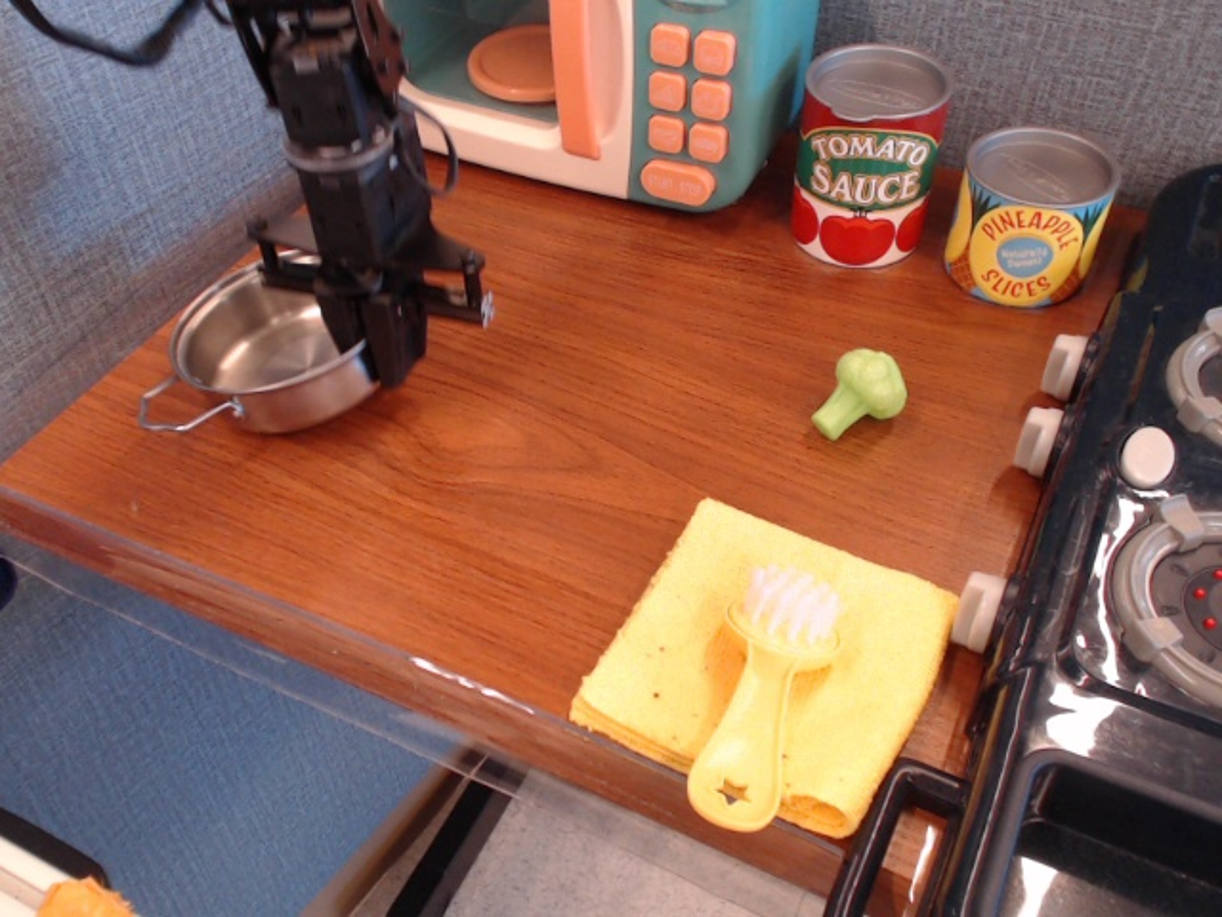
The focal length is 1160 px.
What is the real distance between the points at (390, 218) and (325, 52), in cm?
6.9
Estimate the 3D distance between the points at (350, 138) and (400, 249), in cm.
5.0
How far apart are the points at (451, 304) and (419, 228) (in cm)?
3.4
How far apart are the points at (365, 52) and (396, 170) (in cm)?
5.6
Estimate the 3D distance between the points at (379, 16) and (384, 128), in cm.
4.0
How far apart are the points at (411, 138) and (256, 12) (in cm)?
7.2
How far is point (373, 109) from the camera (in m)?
0.423
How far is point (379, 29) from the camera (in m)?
0.406
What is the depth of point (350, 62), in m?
0.396
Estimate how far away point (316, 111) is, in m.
0.408
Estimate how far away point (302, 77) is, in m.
0.399
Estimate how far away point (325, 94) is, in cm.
40.3
